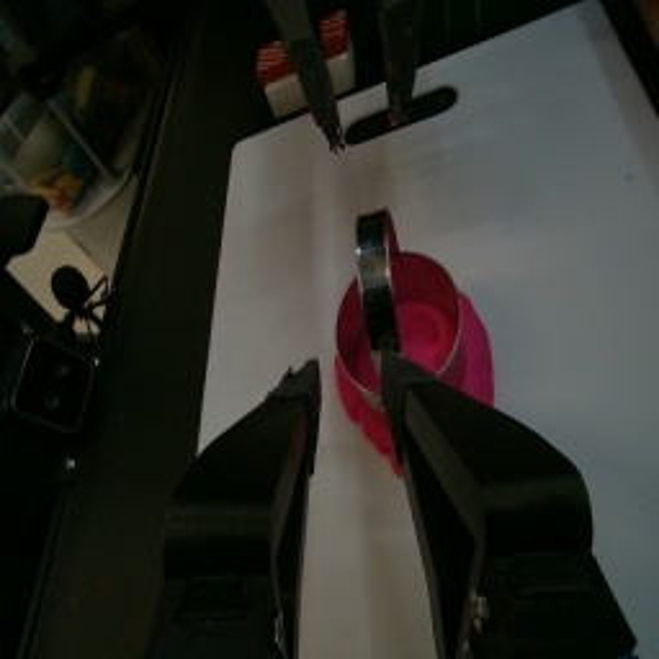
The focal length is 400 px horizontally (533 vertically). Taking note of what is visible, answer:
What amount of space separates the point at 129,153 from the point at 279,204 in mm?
869

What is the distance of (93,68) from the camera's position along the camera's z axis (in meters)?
0.961

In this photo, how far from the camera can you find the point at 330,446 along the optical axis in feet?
0.713

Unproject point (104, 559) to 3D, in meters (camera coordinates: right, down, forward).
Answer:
(-0.135, 0.104, 0.239)

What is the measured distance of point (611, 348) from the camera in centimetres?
18.6

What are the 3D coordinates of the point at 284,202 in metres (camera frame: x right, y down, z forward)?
(-0.033, -0.072, 0.302)

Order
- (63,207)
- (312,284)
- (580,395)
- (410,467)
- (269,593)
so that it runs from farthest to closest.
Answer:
(63,207)
(312,284)
(580,395)
(410,467)
(269,593)

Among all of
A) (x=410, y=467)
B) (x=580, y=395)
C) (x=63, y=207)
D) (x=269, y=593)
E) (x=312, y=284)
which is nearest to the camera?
(x=269, y=593)

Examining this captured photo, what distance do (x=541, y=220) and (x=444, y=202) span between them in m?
0.056

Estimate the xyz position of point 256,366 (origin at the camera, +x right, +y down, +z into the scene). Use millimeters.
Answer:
(-46, 18, 255)

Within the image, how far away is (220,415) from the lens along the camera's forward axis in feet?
0.820

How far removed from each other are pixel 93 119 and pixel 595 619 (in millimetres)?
1158

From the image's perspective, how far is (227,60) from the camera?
416 millimetres

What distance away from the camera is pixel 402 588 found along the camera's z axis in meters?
0.180

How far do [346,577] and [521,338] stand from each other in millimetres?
124

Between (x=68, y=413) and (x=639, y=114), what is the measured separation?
1.242 feet

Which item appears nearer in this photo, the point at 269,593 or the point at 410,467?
the point at 269,593

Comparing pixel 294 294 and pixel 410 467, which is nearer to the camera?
pixel 410 467

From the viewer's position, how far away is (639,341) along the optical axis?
183 millimetres

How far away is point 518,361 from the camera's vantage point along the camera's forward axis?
0.652ft

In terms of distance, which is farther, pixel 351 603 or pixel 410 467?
pixel 351 603

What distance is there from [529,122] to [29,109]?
0.976 meters

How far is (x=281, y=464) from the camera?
0.265 ft
